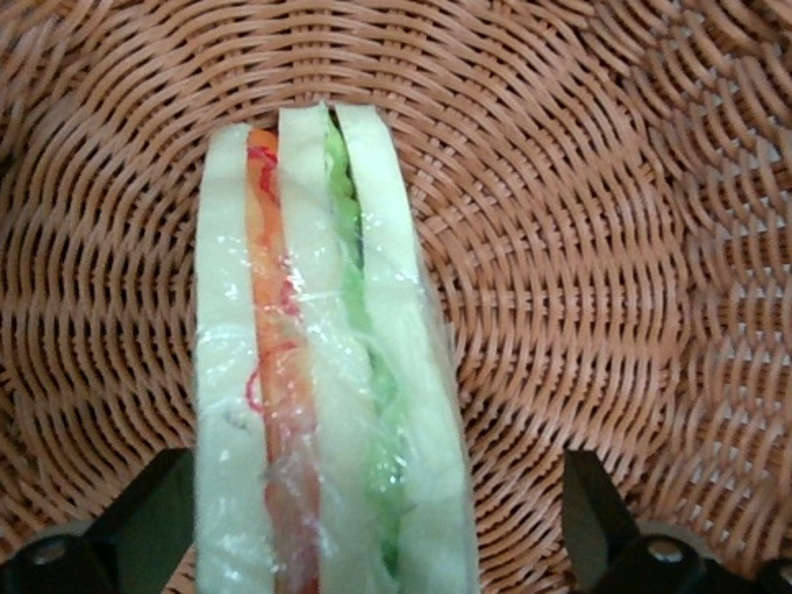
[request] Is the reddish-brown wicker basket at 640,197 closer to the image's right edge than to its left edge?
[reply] yes
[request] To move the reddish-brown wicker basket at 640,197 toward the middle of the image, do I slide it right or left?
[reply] left
